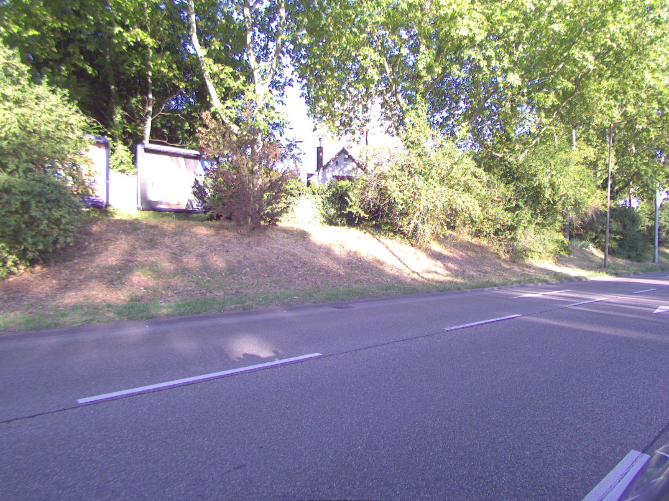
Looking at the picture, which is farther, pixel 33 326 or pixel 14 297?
pixel 14 297

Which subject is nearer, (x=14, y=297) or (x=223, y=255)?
(x=14, y=297)

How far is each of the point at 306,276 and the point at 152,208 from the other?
9272 mm

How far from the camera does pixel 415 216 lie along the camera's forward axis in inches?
755

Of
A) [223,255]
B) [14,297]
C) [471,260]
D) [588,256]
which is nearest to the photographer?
[14,297]

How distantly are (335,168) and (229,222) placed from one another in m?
19.0

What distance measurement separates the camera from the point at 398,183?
62.3 ft

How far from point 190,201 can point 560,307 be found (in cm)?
1618

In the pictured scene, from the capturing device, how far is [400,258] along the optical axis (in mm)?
18595

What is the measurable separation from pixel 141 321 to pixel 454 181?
16204mm

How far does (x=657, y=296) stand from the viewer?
13745 mm

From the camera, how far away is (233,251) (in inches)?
559

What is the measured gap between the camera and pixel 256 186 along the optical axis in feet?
51.2

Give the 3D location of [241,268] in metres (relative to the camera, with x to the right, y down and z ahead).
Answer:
(-2.98, 0.55, 13.28)

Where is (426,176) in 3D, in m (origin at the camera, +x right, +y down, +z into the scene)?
(4.20, -3.24, 18.83)

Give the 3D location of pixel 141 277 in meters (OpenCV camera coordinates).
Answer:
(-5.21, 0.70, 11.24)

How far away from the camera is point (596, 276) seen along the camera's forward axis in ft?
76.1

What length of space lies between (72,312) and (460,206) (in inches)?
586

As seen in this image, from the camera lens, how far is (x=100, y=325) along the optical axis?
24.6 ft

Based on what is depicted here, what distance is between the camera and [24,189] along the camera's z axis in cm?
884

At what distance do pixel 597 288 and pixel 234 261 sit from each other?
548 inches

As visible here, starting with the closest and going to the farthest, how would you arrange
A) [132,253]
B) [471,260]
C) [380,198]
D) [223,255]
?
[132,253]
[223,255]
[471,260]
[380,198]
